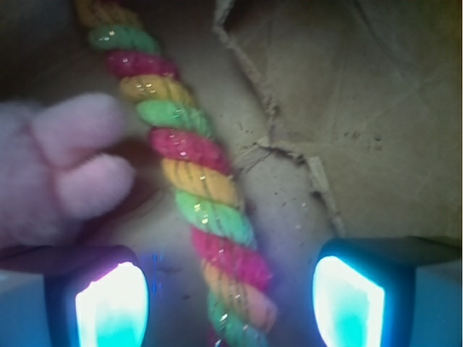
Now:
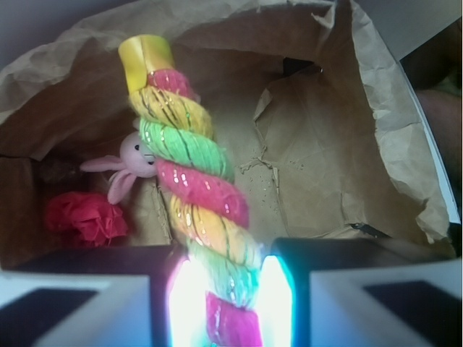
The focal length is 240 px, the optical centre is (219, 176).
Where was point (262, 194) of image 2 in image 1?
[295, 240]
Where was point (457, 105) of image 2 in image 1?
out of view
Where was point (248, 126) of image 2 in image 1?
[213, 69]
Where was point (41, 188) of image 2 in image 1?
out of view
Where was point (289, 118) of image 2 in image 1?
[312, 24]
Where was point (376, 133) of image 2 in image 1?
out of view
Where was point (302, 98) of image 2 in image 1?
out of view
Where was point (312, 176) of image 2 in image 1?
[411, 161]
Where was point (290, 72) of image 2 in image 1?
out of view
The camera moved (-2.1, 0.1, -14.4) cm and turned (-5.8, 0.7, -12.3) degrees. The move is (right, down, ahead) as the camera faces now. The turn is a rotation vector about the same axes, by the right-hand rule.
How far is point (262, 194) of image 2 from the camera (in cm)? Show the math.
Match in image 1: (295, 240)
Lens distortion: small
With the camera's turn undone = (295, 240) rotated by (5.8, -0.7, 12.3) degrees = (278, 228)
Shift in y = 228 - 194 = 34 px
Pixels from centre = 228 - 176 = 52 px
Depth = (focal length * move down - pixels from centre * move ahead) / shift = (240 * 0.1 - 52 * (-14.4)) / 34 = (24 - (-748.8)) / 34 = 772.8 / 34 = 22.7 cm
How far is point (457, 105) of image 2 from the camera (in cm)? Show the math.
Match in image 1: out of view, so can't triangulate
Estimated depth ≈ 37.1 cm
